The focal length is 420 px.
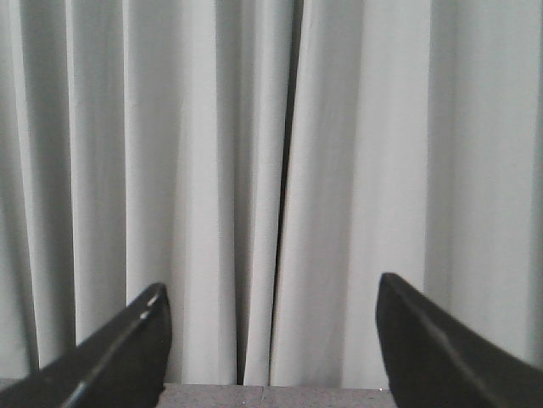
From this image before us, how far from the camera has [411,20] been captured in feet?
2.100

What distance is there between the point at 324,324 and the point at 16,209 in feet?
1.839

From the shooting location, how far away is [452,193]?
68.9cm

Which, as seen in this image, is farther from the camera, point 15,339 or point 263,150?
point 15,339

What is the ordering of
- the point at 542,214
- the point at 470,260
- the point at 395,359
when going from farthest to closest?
the point at 470,260 > the point at 542,214 > the point at 395,359

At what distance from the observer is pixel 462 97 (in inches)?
26.28

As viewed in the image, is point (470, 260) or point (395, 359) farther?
point (470, 260)

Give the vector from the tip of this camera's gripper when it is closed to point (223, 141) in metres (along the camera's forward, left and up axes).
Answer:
(0.552, 0.076, 0.116)

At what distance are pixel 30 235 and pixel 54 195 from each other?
7.3cm

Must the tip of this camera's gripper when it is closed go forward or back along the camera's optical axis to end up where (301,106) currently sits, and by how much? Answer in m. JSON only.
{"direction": "forward", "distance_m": 0.542}

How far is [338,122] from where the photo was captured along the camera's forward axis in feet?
2.233

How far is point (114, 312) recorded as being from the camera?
0.734 m

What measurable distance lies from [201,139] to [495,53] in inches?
18.68

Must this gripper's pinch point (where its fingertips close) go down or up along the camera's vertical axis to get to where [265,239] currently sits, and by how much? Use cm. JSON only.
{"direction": "down", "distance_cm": 4.0}

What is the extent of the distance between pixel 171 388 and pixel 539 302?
1.938ft

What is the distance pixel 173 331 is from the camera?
72.4 centimetres

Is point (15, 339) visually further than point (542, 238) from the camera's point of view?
Yes

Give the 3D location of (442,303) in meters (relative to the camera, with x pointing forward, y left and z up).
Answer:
(0.696, -0.287, -0.181)

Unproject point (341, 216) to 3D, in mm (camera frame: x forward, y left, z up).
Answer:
(697, -121, -37)

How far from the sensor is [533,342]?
65.7cm

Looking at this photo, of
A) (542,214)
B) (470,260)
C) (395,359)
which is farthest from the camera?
(470,260)

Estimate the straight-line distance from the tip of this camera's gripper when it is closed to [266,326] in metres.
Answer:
0.591

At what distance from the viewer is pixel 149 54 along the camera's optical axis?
0.663 m

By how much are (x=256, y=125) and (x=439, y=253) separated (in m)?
0.360

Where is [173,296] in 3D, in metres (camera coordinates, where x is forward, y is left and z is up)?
(0.725, 0.165, -0.176)

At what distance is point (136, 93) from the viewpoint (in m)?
0.656

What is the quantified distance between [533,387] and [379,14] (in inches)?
27.24
